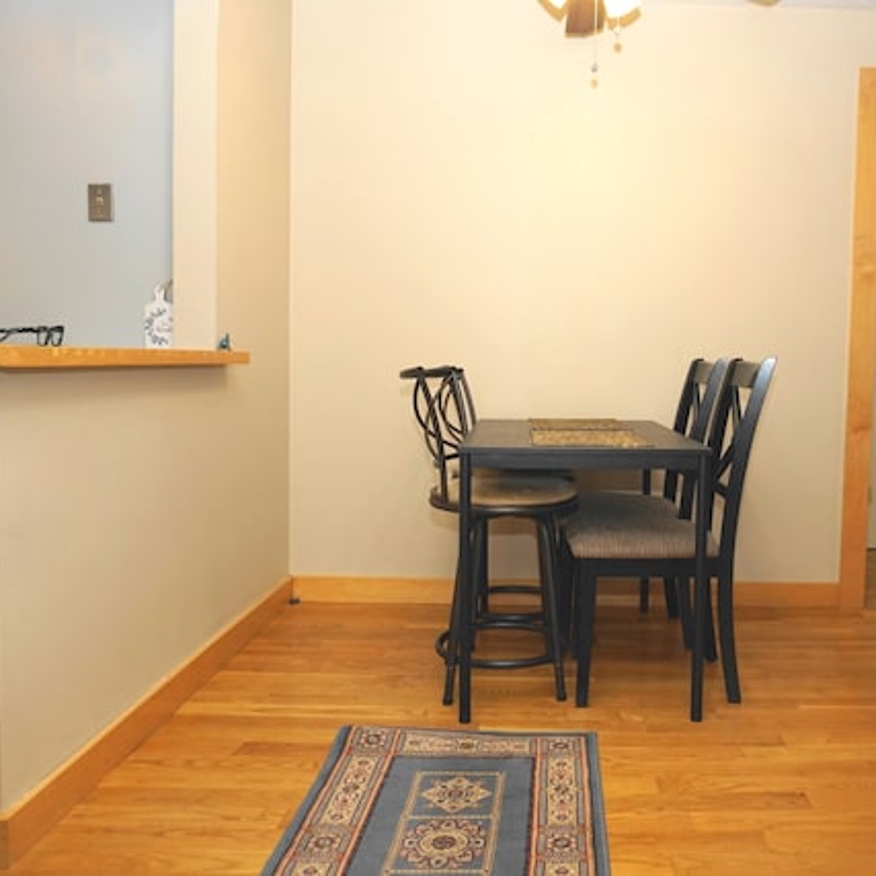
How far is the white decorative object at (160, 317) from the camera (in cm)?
272.5
